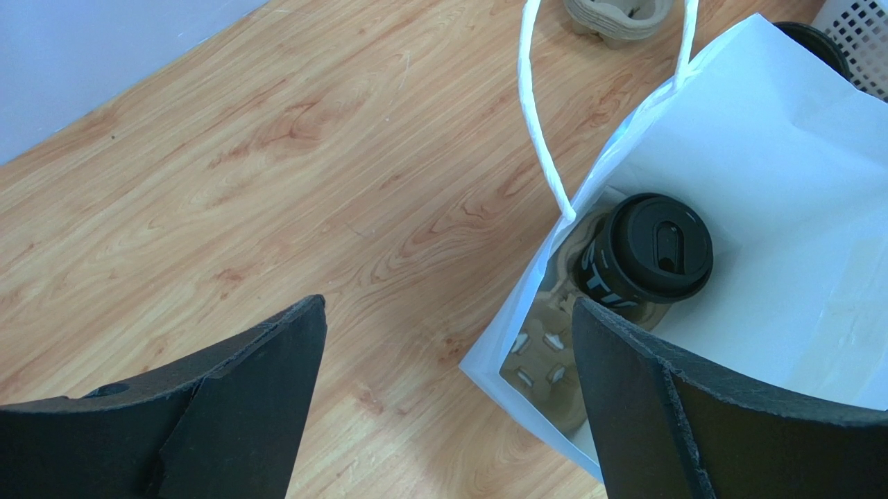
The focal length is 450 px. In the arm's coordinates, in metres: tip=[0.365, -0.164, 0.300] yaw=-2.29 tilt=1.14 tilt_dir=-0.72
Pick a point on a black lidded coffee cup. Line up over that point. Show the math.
Black lidded coffee cup: at (648, 252)
Where the gripper would land: (448, 355)
Offset right in the image ≈ 0.146 m
Offset up in the image ≈ 0.070 m
Image right, in the arm's axes = (cos(yaw), sin(yaw)) = (cos(-2.29), sin(-2.29)) = (-0.659, -0.752)
Image up, in the arm's axes = (-sin(yaw), cos(yaw)) = (0.752, -0.659)
Move = offset right × image right + offset up × image up = 0.146 × (-0.659, -0.752) + 0.070 × (0.752, -0.659) = (-0.044, -0.156) m
New position = tip + move = (0.365, -0.164) + (-0.044, -0.156) = (0.321, -0.320) m
Distance to move = √((-0.044)² + (-0.156)²) = 0.162 m
Lined up before moving (within 0.02 m)? 0.162 ≥ 0.02, so no
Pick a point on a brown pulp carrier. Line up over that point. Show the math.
Brown pulp carrier: at (542, 348)
Where the gripper would land: (448, 355)
Offset right in the image ≈ 0.090 m
Offset up in the image ≈ 0.007 m
Image right, in the arm's axes = (cos(yaw), sin(yaw)) = (cos(-2.29), sin(-2.29)) = (-0.659, -0.752)
Image up, in the arm's axes = (-sin(yaw), cos(yaw)) = (0.752, -0.659)
Move = offset right × image right + offset up × image up = 0.090 × (-0.659, -0.752) + 0.007 × (0.752, -0.659) = (-0.054, -0.072) m
New position = tip + move = (0.365, -0.164) + (-0.054, -0.072) = (0.311, -0.236) m
Distance to move = √((-0.054)² + (-0.072)²) = 0.090 m
Lined up before moving (within 0.02 m)? 0.090 ≥ 0.02, so no
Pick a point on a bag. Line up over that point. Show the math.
Bag: at (792, 177)
Where the gripper would land: (448, 355)
Offset right in the image ≈ 0.205 m
Offset up in the image ≈ 0.097 m
Image right, in the arm's axes = (cos(yaw), sin(yaw)) = (cos(-2.29), sin(-2.29)) = (-0.659, -0.752)
Image up, in the arm's axes = (-sin(yaw), cos(yaw)) = (0.752, -0.659)
Move = offset right × image right + offset up × image up = 0.205 × (-0.659, -0.752) + 0.097 × (0.752, -0.659) = (-0.062, -0.218) m
New position = tip + move = (0.365, -0.164) + (-0.062, -0.218) = (0.303, -0.382) m
Distance to move = √((-0.062)² + (-0.218)²) = 0.227 m
Lined up before moving (within 0.02 m)? 0.227 ≥ 0.02, so no
